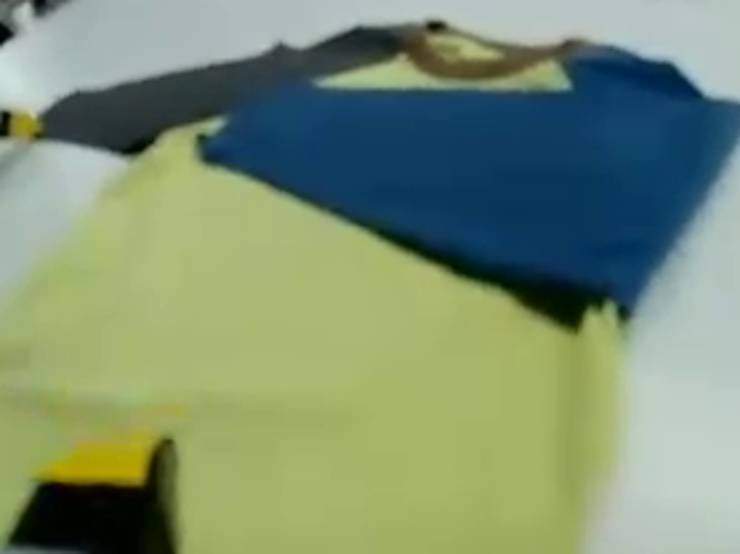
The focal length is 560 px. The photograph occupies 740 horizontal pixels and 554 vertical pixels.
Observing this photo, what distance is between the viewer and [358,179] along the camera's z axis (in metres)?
0.28

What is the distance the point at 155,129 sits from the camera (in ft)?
1.38

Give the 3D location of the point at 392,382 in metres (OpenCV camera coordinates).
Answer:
(0.007, 0.038, 0.198)

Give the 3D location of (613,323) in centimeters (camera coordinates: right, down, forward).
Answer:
(8.1, 1.8, 17.5)

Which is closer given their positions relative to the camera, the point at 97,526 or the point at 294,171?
the point at 97,526

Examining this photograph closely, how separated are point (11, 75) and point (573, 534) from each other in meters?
1.11

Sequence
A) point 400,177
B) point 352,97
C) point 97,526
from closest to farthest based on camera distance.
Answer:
point 97,526
point 400,177
point 352,97

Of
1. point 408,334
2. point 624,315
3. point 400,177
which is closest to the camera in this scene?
point 624,315

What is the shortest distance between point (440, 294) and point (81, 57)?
0.76 metres

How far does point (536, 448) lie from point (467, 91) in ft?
0.72

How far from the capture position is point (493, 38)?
365 mm

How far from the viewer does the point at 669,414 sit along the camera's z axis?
0.516 ft

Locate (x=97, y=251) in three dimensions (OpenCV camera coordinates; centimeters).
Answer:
(-17.1, -0.9, 32.0)

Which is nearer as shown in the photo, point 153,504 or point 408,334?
point 153,504

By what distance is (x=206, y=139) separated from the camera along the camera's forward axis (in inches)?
14.31

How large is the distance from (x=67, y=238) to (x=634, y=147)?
351 millimetres

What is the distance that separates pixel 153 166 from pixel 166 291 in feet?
0.44

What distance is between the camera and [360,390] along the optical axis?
7.88 inches

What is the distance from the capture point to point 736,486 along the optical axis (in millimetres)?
133

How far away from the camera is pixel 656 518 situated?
5.43 inches

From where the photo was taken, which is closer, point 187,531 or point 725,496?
point 725,496

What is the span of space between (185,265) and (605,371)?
209 mm

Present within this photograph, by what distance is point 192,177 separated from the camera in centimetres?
34.3
